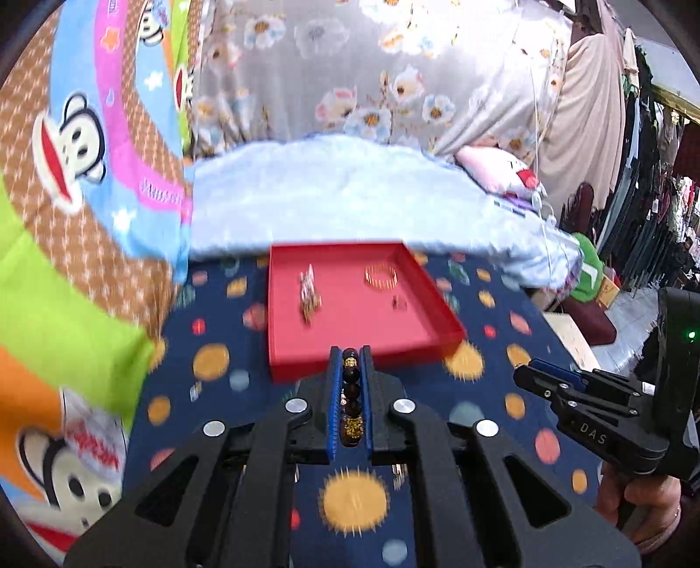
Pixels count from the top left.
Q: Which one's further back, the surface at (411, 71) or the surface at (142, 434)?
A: the surface at (411, 71)
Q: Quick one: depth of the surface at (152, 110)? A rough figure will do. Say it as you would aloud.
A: four hundred fifty-six millimetres
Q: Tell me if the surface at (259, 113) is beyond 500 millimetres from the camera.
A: yes
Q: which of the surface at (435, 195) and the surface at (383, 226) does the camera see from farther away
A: the surface at (435, 195)
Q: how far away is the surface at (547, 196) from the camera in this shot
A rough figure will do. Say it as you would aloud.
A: one thousand one hundred twenty millimetres
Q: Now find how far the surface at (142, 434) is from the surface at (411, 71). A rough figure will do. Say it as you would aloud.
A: one thousand three hundred eighty-six millimetres
